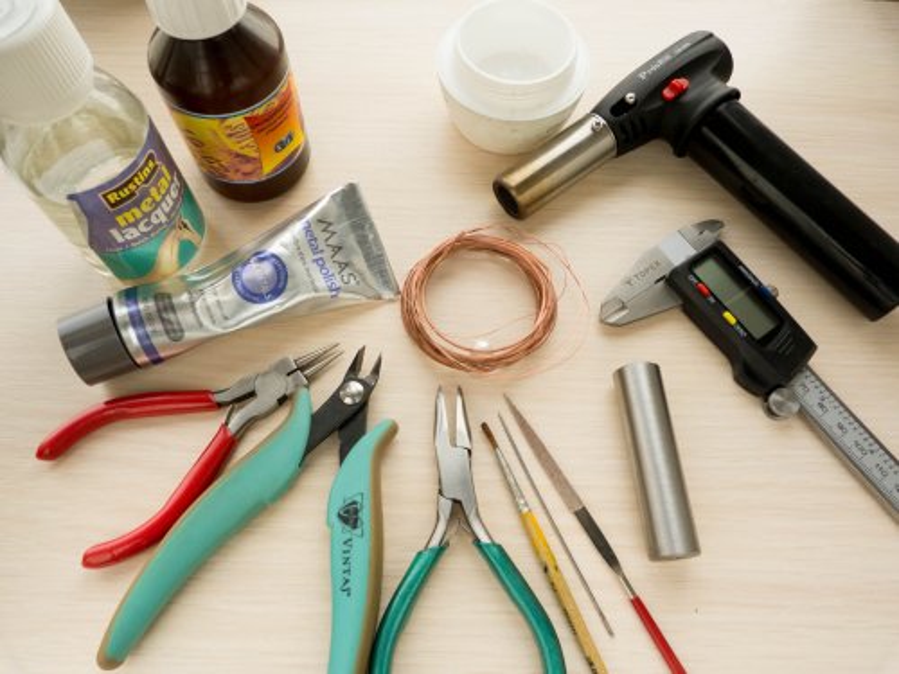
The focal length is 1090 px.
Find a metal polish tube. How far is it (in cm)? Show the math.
Pixel: (238, 292)
Edge pixels: (65, 353), (378, 238)
Size in the image = sqrt((378 - 65)^2 + (353 - 238)^2) = 333 px
Physical size: about 13.2 cm
Depth = focal length * physical size / size in the image = 1090 * 13.2 / 333 = 43.2 cm
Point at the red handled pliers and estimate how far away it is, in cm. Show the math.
Pixel: (214, 453)
Edge pixels: (81, 558), (333, 345)
Size in the image = sqrt((333 - 81)^2 + (558 - 345)^2) = 330 px
Physical size: about 12.6 cm
Depth = focal length * physical size / size in the image = 1090 * 12.6 / 330 = 41.6 cm
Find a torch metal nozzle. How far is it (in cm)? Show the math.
Pixel: (556, 166)
Edge pixels: (500, 203), (608, 128)
Size in the image = sqrt((608 - 500)^2 + (203 - 128)^2) = 131 px
Physical size: about 5.5 cm
Depth = focal length * physical size / size in the image = 1090 * 5.5 / 131 = 45.8 cm
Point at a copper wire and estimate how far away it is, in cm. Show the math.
Pixel: (452, 344)
Edge pixels: (405, 326), (572, 272)
Size in the image = sqrt((572 - 405)^2 + (326 - 272)^2) = 176 px
Physical size: about 7.0 cm
Depth = focal length * physical size / size in the image = 1090 * 7.0 / 176 = 43.4 cm
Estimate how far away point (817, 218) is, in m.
0.443
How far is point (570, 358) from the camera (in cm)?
43.8
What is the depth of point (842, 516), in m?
0.414
